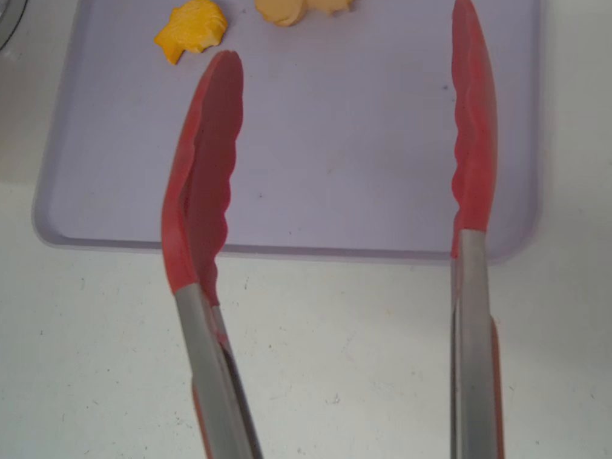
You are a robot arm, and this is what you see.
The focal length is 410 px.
<question>Once the photo is flipped left to right, which side of the frame holds the fish, right or left?</question>
<answer>Right</answer>
<question>For a person standing where the camera is and facing the same way, which hand, left or right, is nearer to the fish?</question>
<answer>Left</answer>
